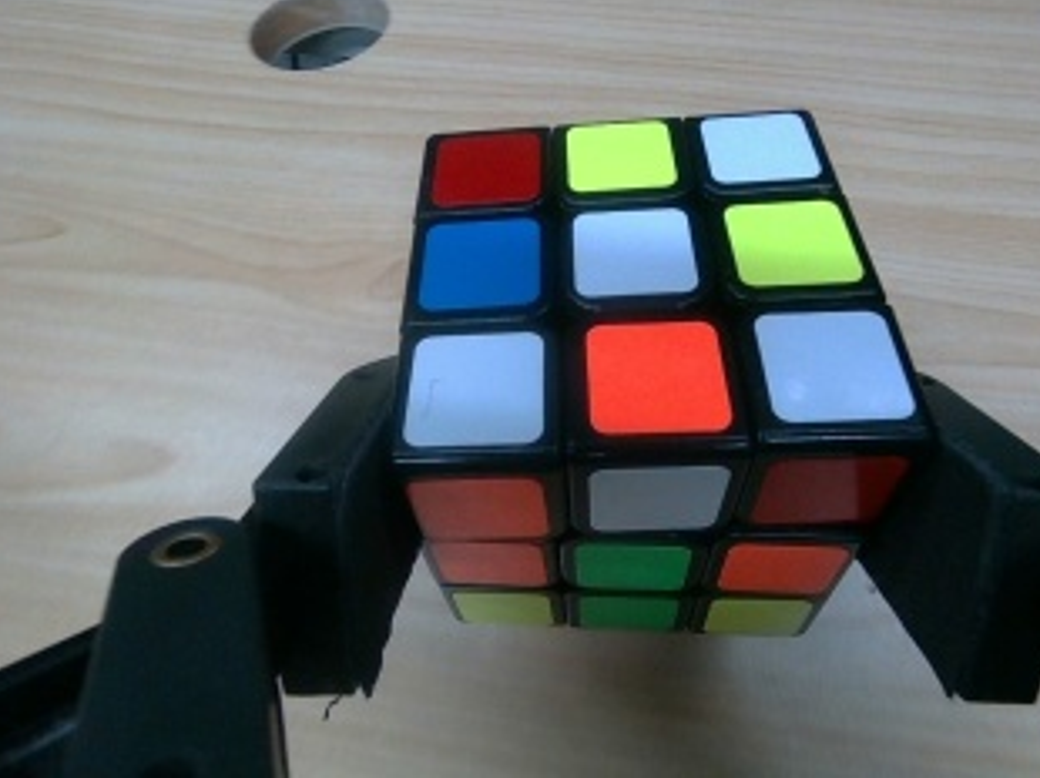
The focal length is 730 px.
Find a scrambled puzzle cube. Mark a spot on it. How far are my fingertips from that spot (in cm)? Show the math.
Where the fingertips would meet: at (616, 431), depth ≈ 11.2 cm
Scrambled puzzle cube: at (662, 440), depth ≈ 7.1 cm
Forward = object depth − fingertip depth = 7.1 − 11.2 = -4.1 cm
Right of the fingertips ≈ 0.1 cm
Down from the fingertips ≈ -0.2 cm
Straight-line distance = √(forward² + right² + down²) = √((-4.1)² + 0.1² + (-0.2)²) = 4.1 cm
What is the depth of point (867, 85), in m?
0.220
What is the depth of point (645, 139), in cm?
9.5
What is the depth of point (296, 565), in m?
0.068
